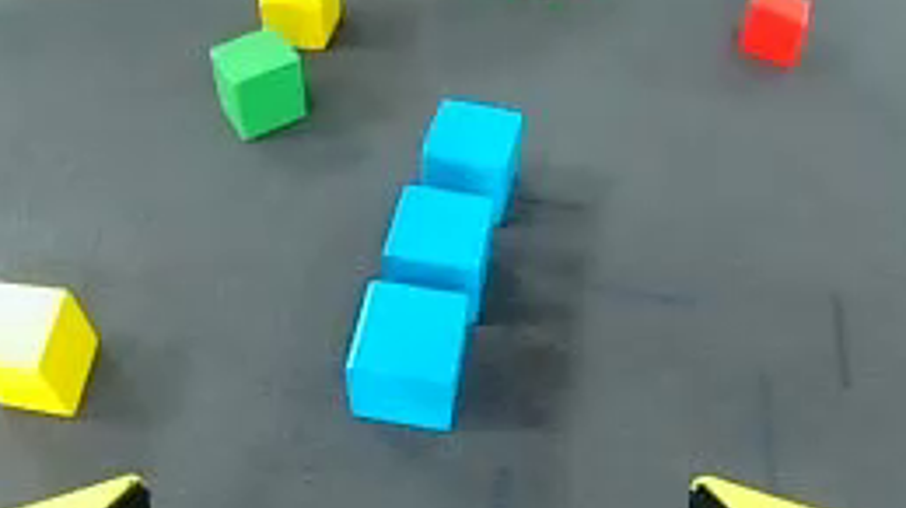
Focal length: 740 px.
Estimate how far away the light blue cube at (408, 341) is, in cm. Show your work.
Real size ≈ 3.8 cm
Edge pixels: (395, 420), (417, 289)
Size in pixels = √((417 − 395)² + (420 − 289)²) = 133 px
Depth = focal length × real size / size in pixels = 740 × 3.8 / 133 = 21.1 cm
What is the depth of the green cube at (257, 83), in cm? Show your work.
Real size ≈ 3.5 cm
Edge pixels: (218, 97), (301, 69)
Size in pixels = √((301 − 218)² + (97 − 69)²) = 88 px
Depth = focal length × real size / size in pixels = 740 × 3.5 / 88 = 29.4 cm
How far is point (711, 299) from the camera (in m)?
0.248
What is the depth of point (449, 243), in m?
0.224
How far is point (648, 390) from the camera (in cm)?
22.4
